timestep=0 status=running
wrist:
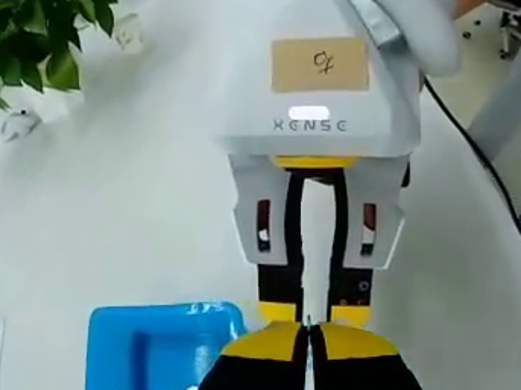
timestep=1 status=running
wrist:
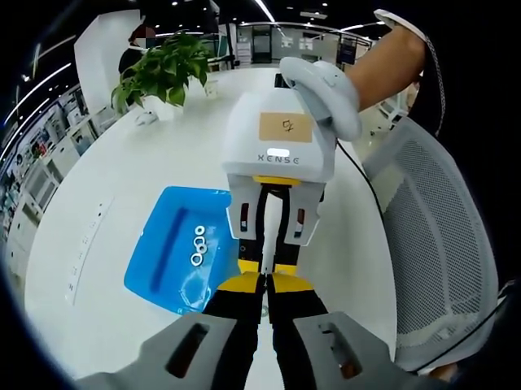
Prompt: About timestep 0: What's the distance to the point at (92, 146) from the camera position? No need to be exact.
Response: 436mm

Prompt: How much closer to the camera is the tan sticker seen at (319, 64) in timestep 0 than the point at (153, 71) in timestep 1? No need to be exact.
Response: 261mm

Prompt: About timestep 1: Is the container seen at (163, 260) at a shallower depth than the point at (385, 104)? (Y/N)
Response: Y

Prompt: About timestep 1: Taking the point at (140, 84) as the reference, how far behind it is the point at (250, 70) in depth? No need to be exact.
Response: 859mm

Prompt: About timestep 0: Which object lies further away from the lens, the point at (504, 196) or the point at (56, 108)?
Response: The point at (56, 108)

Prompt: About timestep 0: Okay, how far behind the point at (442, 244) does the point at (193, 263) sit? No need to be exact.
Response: 45mm

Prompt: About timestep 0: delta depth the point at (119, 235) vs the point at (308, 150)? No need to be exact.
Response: 236mm

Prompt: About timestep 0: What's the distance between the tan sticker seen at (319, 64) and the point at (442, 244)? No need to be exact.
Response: 227mm

